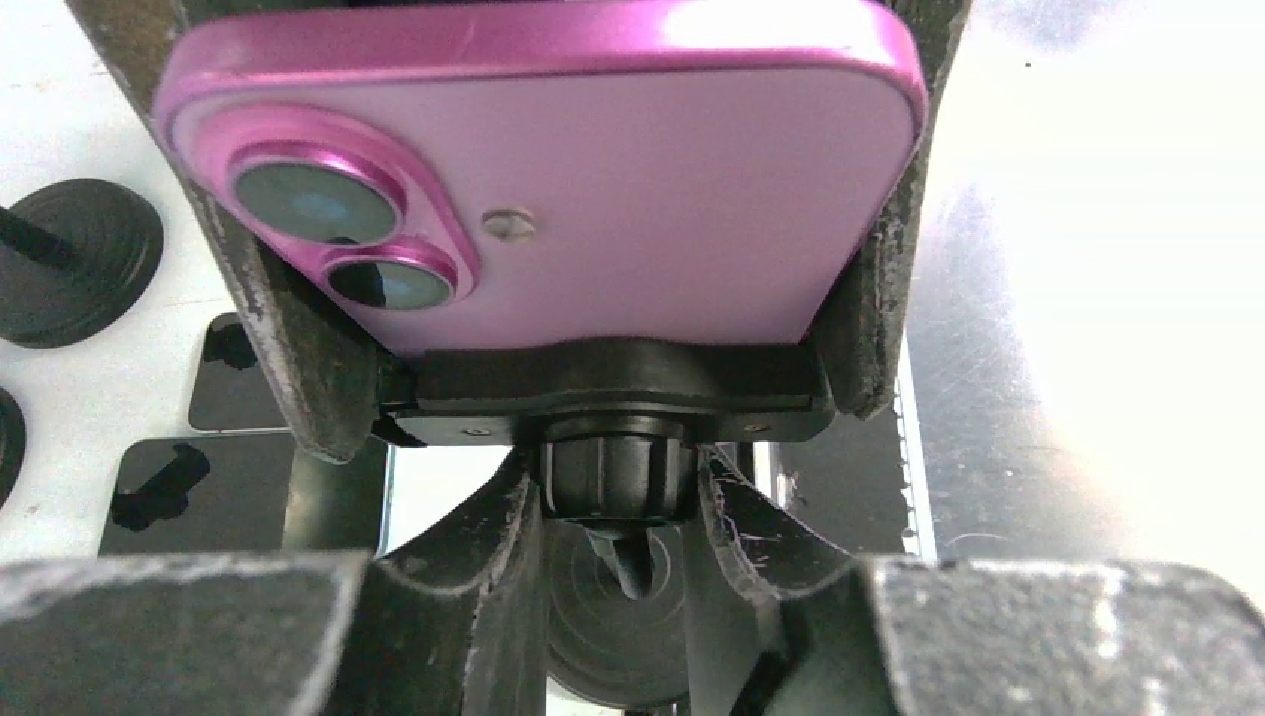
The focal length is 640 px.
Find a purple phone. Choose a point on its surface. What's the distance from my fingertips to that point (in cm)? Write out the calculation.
Where the fingertips would meet: at (626, 436), depth ≈ 14.9 cm
Purple phone: at (537, 172), depth ≈ 6.2 cm
Ahead = object depth - fingertip depth = 6.2 - 14.9 = -8.7 cm
Right of the fingertips ≈ -0.7 cm
Down from the fingertips ≈ -3.6 cm
Total distance = √(ahead² + right² + down²) = √((-8.7)² + (-0.7)² + (-3.6)²) = 9.4 cm
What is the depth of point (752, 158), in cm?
6.1
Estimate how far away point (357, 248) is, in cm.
7.1
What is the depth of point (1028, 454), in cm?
29.9
